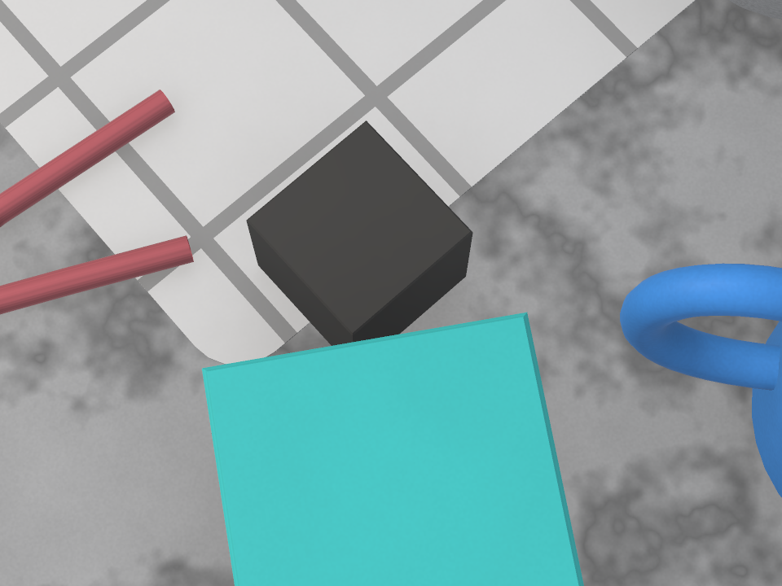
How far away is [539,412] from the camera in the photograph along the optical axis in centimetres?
31.3

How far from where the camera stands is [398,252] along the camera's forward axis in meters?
0.35

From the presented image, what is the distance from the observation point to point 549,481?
1.016 ft

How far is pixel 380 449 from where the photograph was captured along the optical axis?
12.26 inches

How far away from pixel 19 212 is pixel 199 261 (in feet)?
0.14

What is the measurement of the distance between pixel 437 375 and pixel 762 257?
0.11 meters

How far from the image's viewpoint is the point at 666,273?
0.32 metres

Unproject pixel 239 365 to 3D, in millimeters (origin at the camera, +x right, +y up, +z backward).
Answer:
(-29, -14, -316)

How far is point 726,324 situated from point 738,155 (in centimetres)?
4.2

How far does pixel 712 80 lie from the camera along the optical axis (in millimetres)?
400

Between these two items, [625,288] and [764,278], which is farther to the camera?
[625,288]

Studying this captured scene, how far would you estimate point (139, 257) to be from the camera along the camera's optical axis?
0.38 m

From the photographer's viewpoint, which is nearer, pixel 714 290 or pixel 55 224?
pixel 714 290

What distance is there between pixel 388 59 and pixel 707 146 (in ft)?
0.26

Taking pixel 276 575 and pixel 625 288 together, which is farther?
pixel 625 288

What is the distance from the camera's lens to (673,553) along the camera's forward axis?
0.37 meters

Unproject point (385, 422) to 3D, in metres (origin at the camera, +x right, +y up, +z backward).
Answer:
(-0.001, -0.024, -0.313)

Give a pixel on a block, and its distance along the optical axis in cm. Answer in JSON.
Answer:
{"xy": [360, 242], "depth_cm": 35.2}
